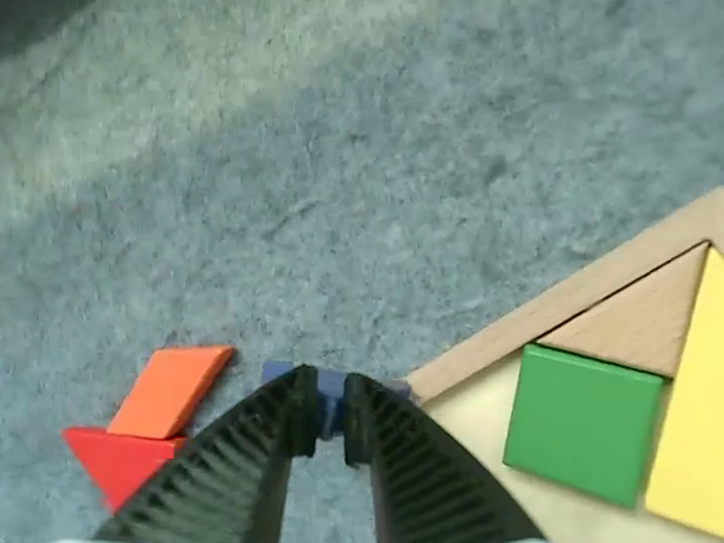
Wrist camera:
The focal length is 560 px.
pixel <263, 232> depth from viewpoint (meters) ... 0.209
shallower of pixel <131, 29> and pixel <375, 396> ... pixel <375, 396>
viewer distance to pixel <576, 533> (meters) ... 0.157
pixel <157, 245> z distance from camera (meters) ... 0.234
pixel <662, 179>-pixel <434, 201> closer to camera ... pixel <662, 179>
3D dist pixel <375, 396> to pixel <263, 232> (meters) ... 0.107
